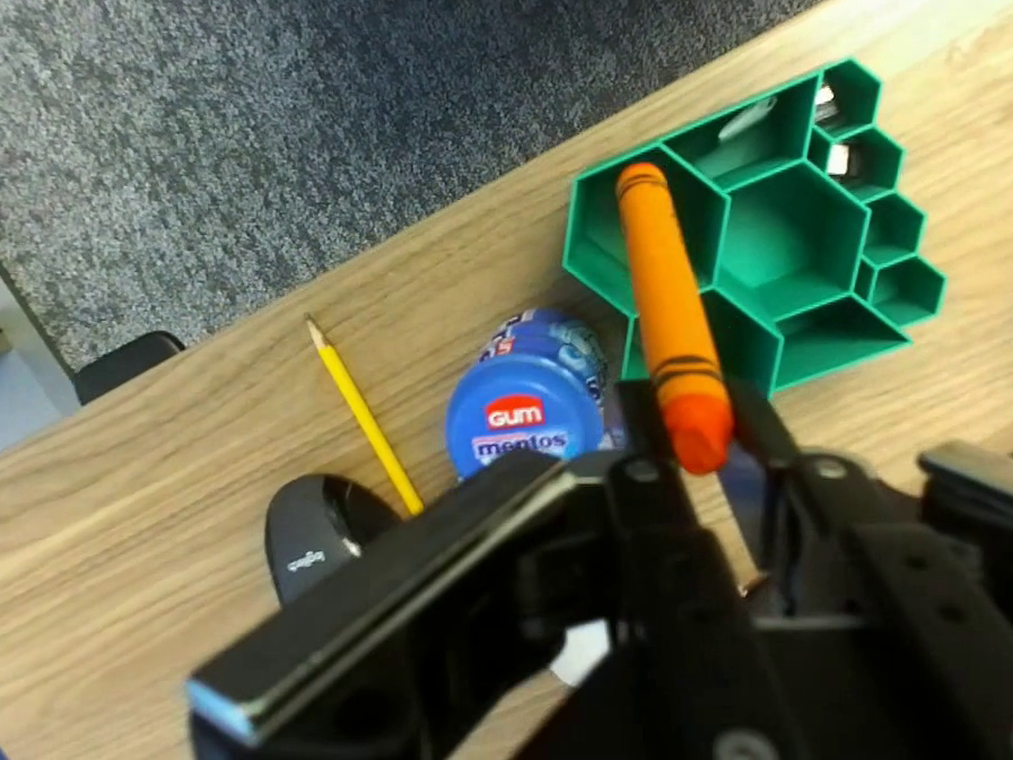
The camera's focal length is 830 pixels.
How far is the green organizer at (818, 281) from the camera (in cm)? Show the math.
Actual size ≈ 11.2 cm
Edges: (701, 120), (798, 384)
Size in pixels = √((798 − 701)² + (384 − 120)²) = 281 px
Depth = focal length × actual size / size in pixels = 830 × 11.2 / 281 = 33.1 cm
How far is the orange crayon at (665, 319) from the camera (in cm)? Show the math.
Actual size ≈ 1.4 cm
Edges: (639, 327), (702, 309)
Size in pixels = √((702 − 639)² + (327 − 309)²) = 66 px
Depth = focal length × actual size / size in pixels = 830 × 1.4 / 66 = 17.6 cm
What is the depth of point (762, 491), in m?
0.138
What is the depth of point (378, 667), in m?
0.086
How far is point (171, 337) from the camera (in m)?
0.454
